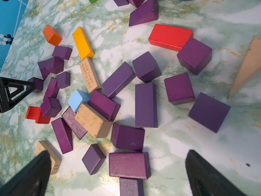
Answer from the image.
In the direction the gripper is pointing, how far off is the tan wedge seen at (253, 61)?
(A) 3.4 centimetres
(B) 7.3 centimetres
(B) 7.3 centimetres
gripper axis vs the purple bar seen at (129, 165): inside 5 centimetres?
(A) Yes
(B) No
(B) No
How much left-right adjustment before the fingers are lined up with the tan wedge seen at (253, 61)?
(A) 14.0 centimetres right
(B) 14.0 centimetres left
(A) 14.0 centimetres right
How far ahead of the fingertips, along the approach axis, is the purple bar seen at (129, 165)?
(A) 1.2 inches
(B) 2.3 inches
(B) 2.3 inches
